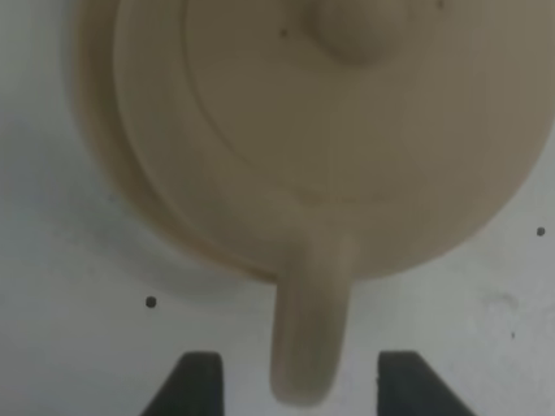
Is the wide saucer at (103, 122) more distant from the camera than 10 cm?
yes
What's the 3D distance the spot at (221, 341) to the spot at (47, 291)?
approx 4.9 cm
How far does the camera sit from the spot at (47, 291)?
Somewhere near 21.4 cm.
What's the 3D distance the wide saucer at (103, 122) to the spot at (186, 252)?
Roughly 4.0 cm.
